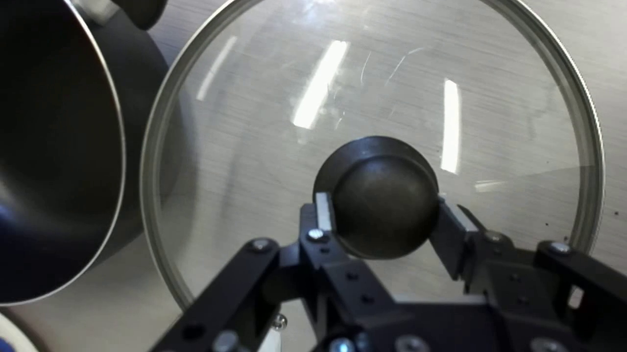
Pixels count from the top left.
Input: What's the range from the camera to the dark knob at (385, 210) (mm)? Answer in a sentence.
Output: The camera is 151 mm from the dark knob at (385, 210).
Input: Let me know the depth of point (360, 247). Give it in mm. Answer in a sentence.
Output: It's 156 mm away.
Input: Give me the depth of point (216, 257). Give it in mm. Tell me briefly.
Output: Somewhere near 347 mm.
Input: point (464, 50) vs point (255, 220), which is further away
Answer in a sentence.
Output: Point (255, 220) is the more distant one.
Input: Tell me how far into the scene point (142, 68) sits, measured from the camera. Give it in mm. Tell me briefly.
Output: About 235 mm from the camera.
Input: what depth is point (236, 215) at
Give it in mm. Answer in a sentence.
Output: The camera is 334 mm from point (236, 215).
